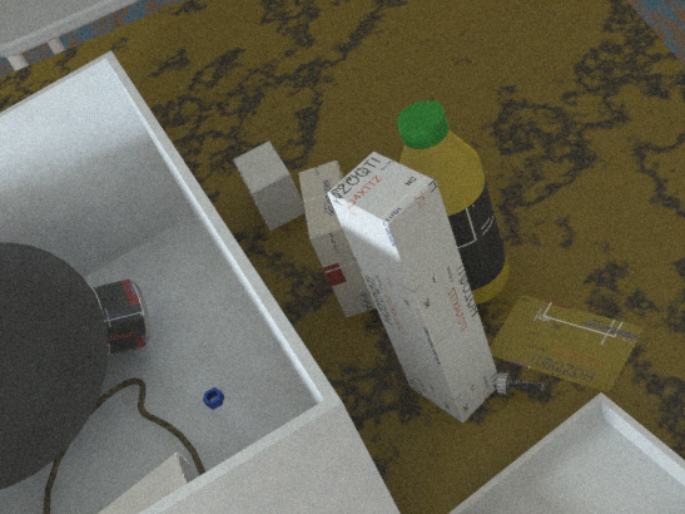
(1) The block near (269, 186) is how far from the camera, in millimeters?
Solution: 783 mm.
(2) Please compare the spot at pixel (296, 240) and the tray near (589, 507) and say which is nearer to the camera.
Solution: The tray near (589, 507).
(3) Give the depth of the spot at pixel (60, 193) relative to the camera. (Unit: millimeters)
Solution: 784 mm.
(4) Could you work out the distance between the spot at pixel (60, 193) and the spot at pixel (26, 89), in millimeters?
Solution: 358 mm.
